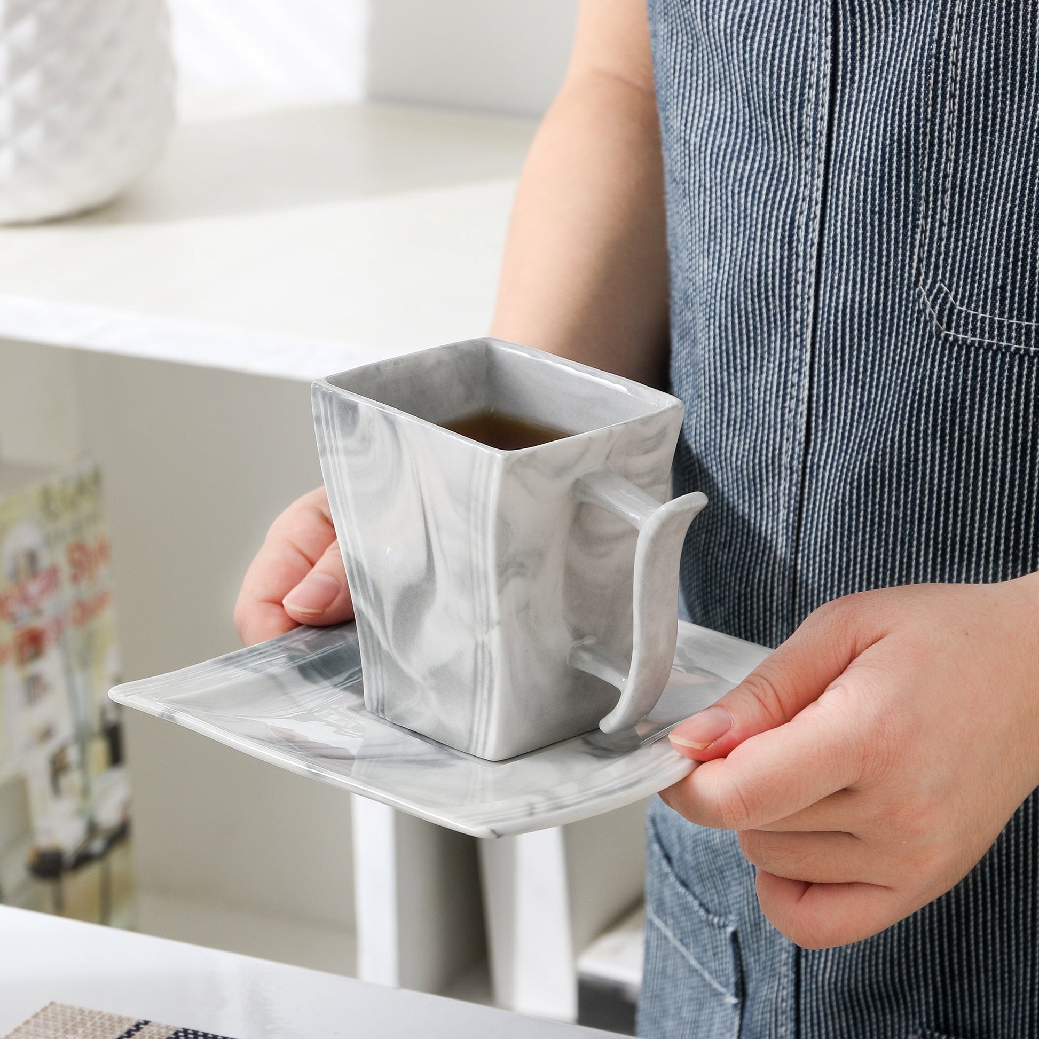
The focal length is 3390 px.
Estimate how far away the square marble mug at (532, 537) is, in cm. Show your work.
Edges: (503, 340), (503, 759)
Real size ≈ 9.1 cm
Size in the image = 759 − 340 = 419 px
Depth = focal length × real size / size in the image = 3390 × 9.1 / 419 = 73.6 cm
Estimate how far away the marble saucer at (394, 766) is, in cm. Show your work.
Edges: (108, 692), (734, 688)
Real size ≈ 13.7 cm
Size in the image = √((734 − 108)² + (692 − 688)²) = 626 px
Depth = focal length × real size / size in the image = 3390 × 13.7 / 626 = 74.2 cm
